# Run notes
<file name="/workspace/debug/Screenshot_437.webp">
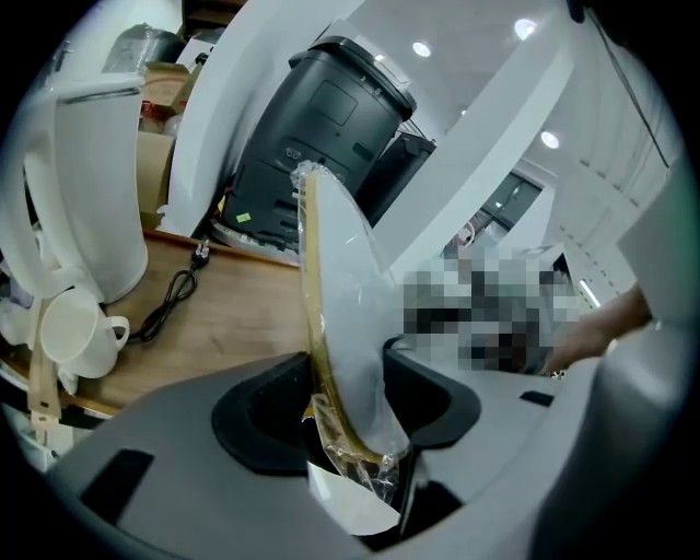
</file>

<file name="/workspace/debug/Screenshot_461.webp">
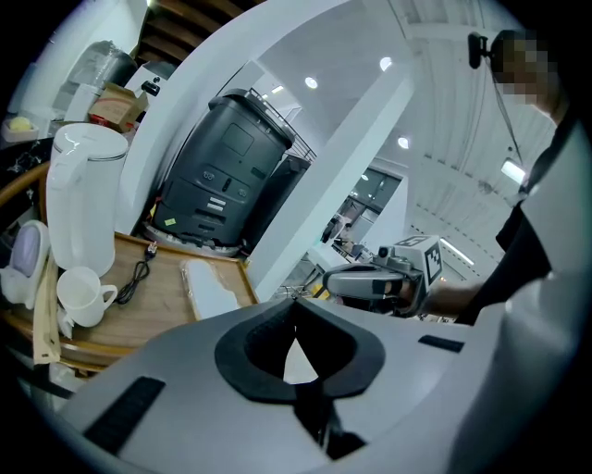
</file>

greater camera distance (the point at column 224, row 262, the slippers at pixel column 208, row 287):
the point at column 224, row 262
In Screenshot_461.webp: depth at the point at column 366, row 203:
629.2 cm
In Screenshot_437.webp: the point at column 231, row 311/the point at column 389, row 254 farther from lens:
the point at column 389, row 254
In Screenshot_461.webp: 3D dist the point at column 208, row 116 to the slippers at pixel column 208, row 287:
83.5 cm
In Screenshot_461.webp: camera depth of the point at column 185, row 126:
68.9 cm
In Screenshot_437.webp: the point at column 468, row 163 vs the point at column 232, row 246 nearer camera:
the point at column 468, row 163
